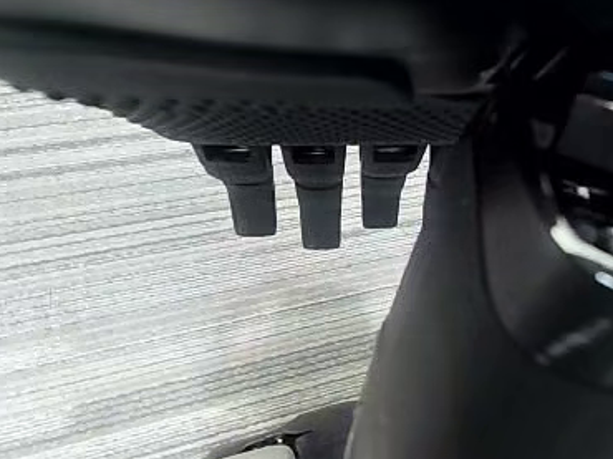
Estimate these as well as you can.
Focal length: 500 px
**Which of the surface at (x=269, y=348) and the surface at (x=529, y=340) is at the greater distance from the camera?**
surface at (x=269, y=348)

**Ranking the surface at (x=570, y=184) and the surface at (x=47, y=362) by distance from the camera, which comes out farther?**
surface at (x=47, y=362)

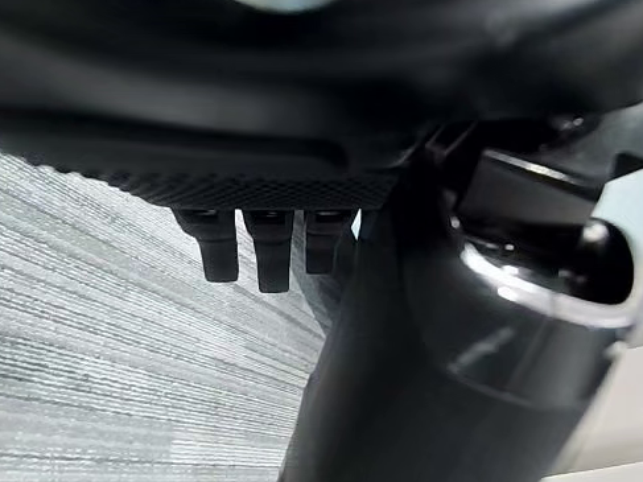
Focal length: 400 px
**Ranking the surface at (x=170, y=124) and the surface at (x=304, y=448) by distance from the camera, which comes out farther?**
surface at (x=304, y=448)

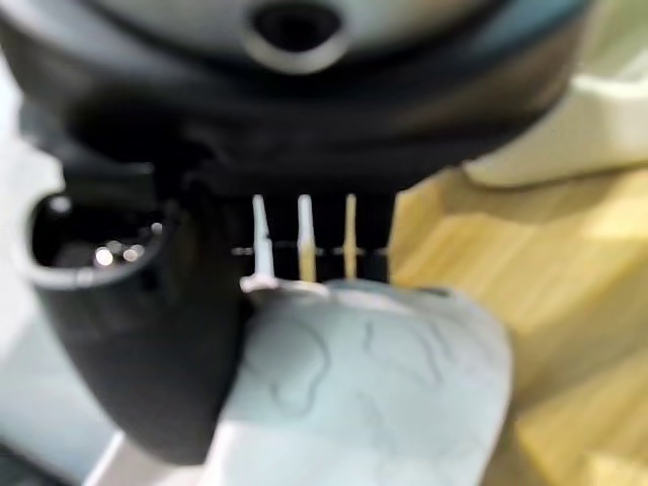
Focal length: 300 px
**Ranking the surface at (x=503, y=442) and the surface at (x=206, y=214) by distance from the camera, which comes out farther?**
surface at (x=503, y=442)

